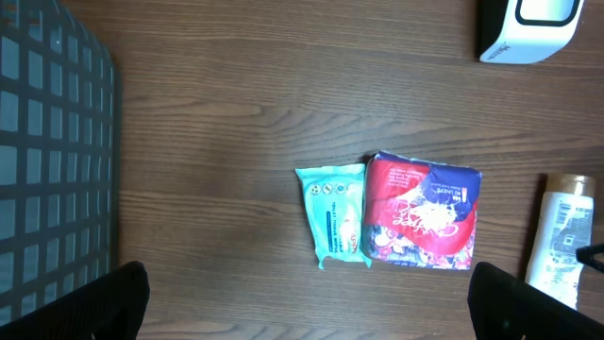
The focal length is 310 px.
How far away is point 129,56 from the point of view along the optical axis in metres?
0.398

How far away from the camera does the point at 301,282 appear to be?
0.401 metres

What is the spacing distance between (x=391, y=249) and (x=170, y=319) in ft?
0.968

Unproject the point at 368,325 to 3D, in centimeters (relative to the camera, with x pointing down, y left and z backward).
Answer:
(20.3, -8.6, -40.3)

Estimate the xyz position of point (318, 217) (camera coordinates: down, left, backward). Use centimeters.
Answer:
(5.6, -1.8, -37.3)

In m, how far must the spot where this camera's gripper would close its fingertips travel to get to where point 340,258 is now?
0.293

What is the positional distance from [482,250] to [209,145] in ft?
1.278

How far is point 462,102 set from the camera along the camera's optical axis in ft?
1.353

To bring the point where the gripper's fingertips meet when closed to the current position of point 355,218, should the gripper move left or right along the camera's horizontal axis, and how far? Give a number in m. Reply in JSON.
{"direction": "right", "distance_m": 0.063}

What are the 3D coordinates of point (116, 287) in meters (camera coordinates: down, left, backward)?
(0.031, 0.050, -0.081)

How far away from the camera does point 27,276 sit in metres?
0.225

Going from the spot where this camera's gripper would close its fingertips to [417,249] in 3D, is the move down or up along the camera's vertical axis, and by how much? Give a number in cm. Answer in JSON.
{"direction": "down", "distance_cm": 5.5}

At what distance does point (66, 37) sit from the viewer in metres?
0.268

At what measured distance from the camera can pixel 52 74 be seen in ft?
0.816

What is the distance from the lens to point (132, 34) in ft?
1.309

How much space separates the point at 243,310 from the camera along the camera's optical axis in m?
0.398

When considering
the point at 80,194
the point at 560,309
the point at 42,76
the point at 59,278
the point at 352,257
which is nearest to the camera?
the point at 560,309

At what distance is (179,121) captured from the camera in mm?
399

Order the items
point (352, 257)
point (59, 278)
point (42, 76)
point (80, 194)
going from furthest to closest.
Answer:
1. point (352, 257)
2. point (80, 194)
3. point (59, 278)
4. point (42, 76)

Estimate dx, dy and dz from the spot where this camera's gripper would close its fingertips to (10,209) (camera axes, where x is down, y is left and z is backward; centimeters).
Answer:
(-0.8, 20.1, -11.4)

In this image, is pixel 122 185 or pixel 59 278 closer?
pixel 59 278

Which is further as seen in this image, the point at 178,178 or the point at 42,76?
the point at 178,178

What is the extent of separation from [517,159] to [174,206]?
46.4 cm

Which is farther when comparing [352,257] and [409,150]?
[409,150]

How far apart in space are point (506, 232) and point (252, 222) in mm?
342

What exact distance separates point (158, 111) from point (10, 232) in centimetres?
22.4

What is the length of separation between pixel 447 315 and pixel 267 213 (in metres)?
0.277
